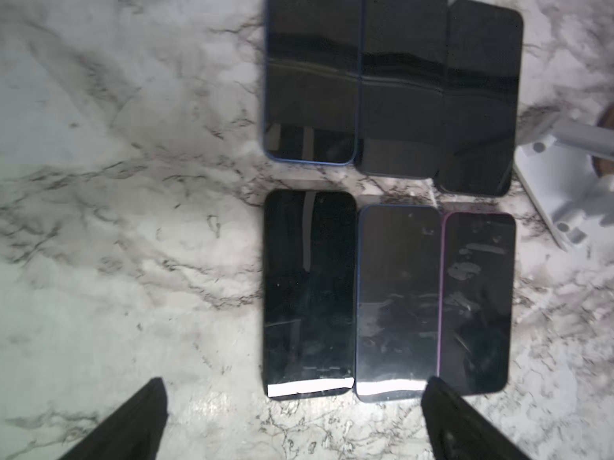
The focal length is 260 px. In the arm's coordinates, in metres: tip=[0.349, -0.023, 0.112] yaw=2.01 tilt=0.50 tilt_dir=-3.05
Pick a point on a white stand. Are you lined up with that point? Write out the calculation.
White stand: at (580, 204)
Where the gripper would land: (265, 316)
Offset right in the picture: about 0.282 m
Offset up in the picture: about 0.082 m
Picture right, in the arm's axes = (cos(yaw), sin(yaw)) = (cos(2.01), sin(2.01)) = (-0.425, 0.905)
Picture up, in the arm's axes = (-sin(yaw), cos(yaw)) = (-0.905, -0.425)
Move = offset right * picture right + offset up * picture up = 0.282 * (-0.425, 0.905) + 0.082 * (-0.905, -0.425) = (-0.194, 0.220) m
Goal = tip + move = (0.349, -0.023) + (-0.194, 0.220) = (0.155, 0.197) m
Length of the move = sqrt((-0.194)^2 + 0.220^2) = 0.293 m
Lined up (within 0.02 m)? 0.293 >= 0.02, so no
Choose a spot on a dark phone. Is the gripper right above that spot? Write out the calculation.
Dark phone: at (477, 235)
Where the gripper would land: (265, 316)
Offset right in the picture: about 0.175 m
Offset up in the picture: about 0.056 m
Picture right, in the arm's axes = (cos(yaw), sin(yaw)) = (cos(2.01), sin(2.01)) = (-0.425, 0.905)
Picture up, in the arm's axes = (-sin(yaw), cos(yaw)) = (-0.905, -0.425)
Move = offset right * picture right + offset up * picture up = 0.175 * (-0.425, 0.905) + 0.056 * (-0.905, -0.425) = (-0.125, 0.135) m
Goal = tip + move = (0.349, -0.023) + (-0.125, 0.135) = (0.224, 0.112) m
Length of the move = sqrt((-0.125)^2 + 0.135^2) = 0.184 m
Lined up (within 0.02 m)? 0.184 >= 0.02, so no
